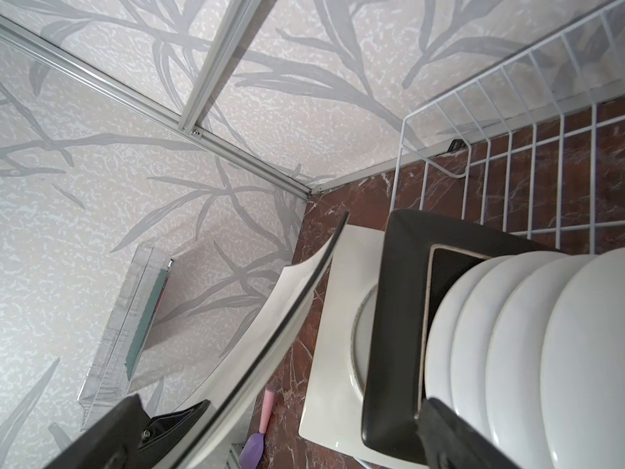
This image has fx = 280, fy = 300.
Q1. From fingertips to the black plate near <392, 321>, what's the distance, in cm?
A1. approximately 17.6 centimetres

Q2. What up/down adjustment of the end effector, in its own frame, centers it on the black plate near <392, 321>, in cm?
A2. 7.1 centimetres down

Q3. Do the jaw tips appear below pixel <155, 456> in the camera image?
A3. no

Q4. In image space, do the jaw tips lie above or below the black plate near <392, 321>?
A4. below

